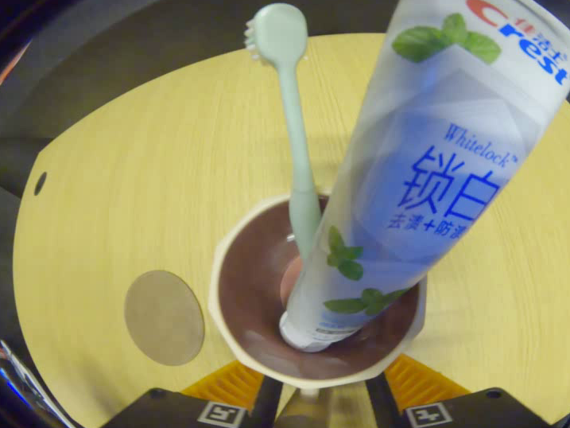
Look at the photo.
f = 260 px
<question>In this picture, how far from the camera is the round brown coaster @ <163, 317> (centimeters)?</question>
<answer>approx. 18.9 cm</answer>
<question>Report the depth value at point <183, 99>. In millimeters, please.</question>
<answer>approx. 295 mm</answer>
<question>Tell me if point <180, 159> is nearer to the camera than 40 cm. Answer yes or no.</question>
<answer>yes</answer>
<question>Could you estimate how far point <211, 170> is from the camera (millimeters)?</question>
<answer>approx. 235 mm</answer>
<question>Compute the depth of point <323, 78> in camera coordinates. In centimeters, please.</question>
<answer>approx. 26.3 cm</answer>
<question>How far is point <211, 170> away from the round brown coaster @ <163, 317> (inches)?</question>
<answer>approx. 6.0 in</answer>
